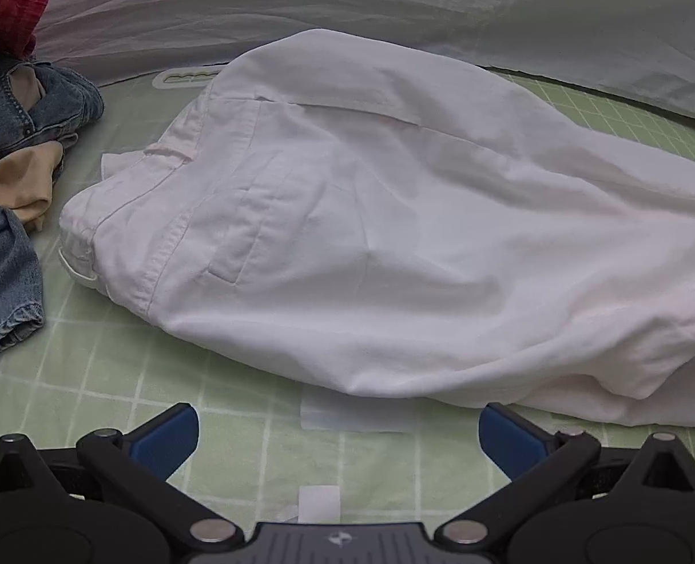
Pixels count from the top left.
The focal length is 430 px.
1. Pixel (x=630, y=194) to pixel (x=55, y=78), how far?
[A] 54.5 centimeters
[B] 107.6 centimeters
[A]
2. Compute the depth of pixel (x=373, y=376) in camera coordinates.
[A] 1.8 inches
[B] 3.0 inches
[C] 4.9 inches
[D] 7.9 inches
[D]
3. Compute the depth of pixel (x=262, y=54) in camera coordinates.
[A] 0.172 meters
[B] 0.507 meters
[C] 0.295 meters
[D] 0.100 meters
[C]
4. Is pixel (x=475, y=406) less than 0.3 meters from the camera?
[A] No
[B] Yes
[B]
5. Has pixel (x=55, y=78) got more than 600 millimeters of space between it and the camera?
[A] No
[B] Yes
[A]
